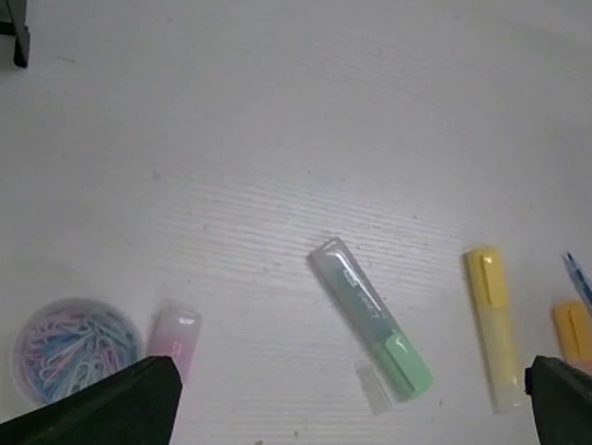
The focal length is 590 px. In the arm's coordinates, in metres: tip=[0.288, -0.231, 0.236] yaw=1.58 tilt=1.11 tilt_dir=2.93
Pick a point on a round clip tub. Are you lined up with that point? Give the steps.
Round clip tub: pixel (76, 349)
Going straight down, the gripper lands at: (218, 391)
Gap right in the picture: about -0.075 m
Gap up in the picture: about 0.019 m
Picture right, in the arm's axes = (cos(yaw), sin(yaw)) = (cos(1.58), sin(1.58)) = (-0.009, 1.000)
Picture up, in the arm's axes = (-sin(yaw), cos(yaw)) = (-1.000, -0.009)
Move = gap right * picture right + gap up * picture up = -0.075 * (-0.009, 1.000) + 0.019 * (-1.000, -0.009) = (-0.018, -0.075) m
Goal = tip + move = (0.288, -0.231) + (-0.018, -0.075) = (0.270, -0.306) m
Distance to move = sqrt((-0.018)^2 + (-0.075)^2) = 0.077 m
Lined up (within 0.02 m)? 0.077 >= 0.02, so no
